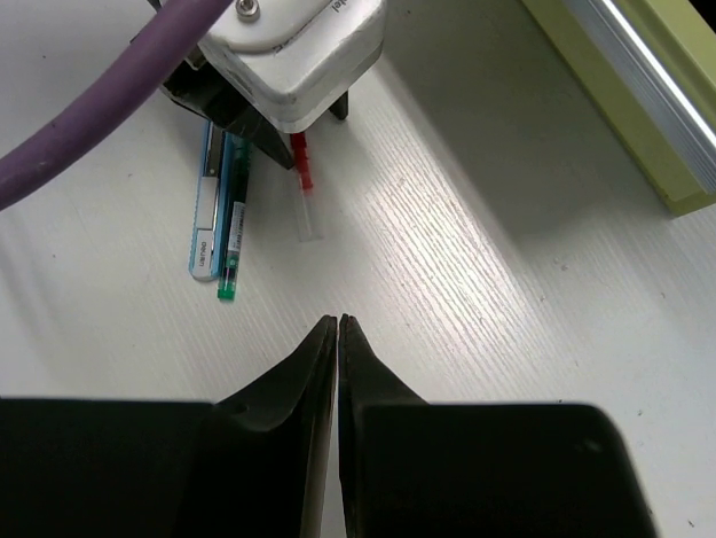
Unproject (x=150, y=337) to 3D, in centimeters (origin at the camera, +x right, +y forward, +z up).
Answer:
(-12.6, 27.1, -4.2)

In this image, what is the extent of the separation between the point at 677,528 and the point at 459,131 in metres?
0.25

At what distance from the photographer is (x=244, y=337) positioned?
267mm

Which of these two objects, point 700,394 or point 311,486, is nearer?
point 311,486

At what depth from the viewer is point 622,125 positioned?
0.26 metres

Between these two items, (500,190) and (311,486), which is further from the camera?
(500,190)

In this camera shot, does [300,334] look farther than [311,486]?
Yes

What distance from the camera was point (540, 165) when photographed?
27.0cm

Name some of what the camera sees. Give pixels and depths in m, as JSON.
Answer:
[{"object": "silver handle strip", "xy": [644, 64], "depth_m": 0.138}]

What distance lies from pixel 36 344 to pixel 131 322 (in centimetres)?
6.3

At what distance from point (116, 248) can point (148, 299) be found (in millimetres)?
40

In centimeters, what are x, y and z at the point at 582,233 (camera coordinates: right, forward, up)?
(13.2, 26.3, 2.1)

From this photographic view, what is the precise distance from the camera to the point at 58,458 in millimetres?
31

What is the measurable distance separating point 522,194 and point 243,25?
205 millimetres

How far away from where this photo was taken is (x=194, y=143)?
11.26 inches

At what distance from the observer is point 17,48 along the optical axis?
0.30 metres

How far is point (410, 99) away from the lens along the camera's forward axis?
0.922 feet

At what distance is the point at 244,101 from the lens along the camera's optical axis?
0.18 m
